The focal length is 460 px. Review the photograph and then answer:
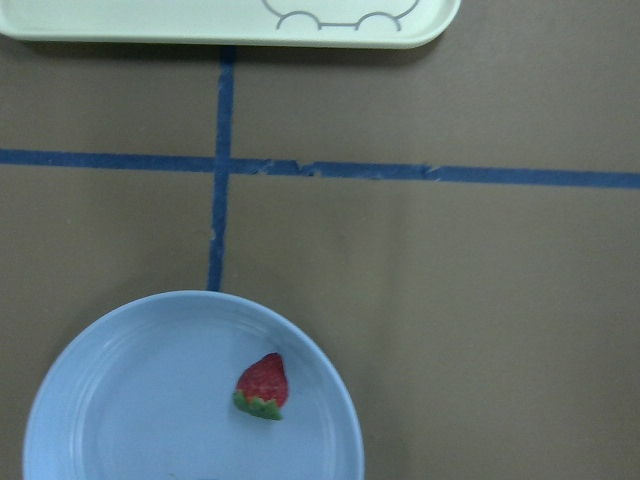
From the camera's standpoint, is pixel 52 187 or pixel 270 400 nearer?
pixel 270 400

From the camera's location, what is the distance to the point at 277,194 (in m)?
0.29

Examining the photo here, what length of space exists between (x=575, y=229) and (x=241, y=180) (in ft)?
0.69

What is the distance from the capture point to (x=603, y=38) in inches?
11.34

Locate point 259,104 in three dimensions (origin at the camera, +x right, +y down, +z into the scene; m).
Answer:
(-0.040, -0.086, 0.297)

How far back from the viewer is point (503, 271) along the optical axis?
28.8 cm

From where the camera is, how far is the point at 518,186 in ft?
0.95

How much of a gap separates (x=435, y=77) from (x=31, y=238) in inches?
11.05

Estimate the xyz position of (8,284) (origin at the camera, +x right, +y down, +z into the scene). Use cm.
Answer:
(-20.4, 3.0, 30.1)

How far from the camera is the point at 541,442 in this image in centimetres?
28.5

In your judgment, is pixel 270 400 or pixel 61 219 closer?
pixel 270 400

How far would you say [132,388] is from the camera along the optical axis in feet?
0.96

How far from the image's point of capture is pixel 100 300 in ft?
0.98

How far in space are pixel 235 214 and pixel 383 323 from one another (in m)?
0.12

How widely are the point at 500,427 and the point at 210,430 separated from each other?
181 mm

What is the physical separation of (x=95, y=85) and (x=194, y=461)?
0.820 ft

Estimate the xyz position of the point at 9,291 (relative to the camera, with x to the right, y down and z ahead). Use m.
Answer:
(-0.204, 0.035, 0.301)

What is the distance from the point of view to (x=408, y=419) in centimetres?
28.8

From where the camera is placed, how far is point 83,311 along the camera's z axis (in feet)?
0.98
